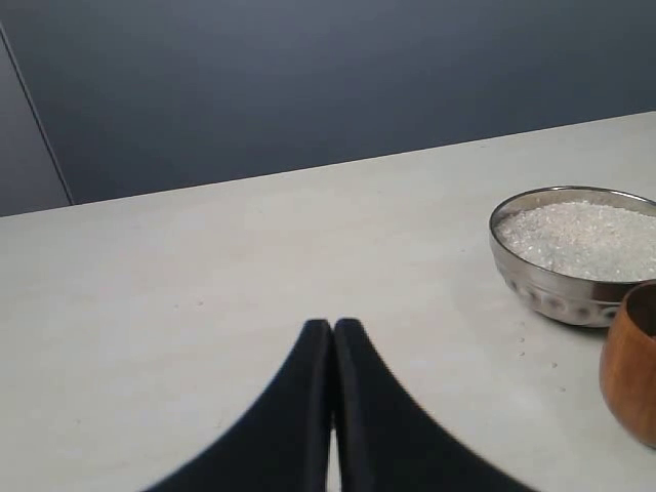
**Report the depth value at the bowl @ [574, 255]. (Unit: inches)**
around 14.5 in

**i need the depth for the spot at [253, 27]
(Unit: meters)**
around 0.811 m

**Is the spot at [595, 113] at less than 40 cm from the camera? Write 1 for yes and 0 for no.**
0

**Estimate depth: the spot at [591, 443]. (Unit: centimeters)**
around 29.5 cm

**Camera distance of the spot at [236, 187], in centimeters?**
around 67.7 cm

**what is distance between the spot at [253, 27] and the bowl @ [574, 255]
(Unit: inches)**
around 24.8 in

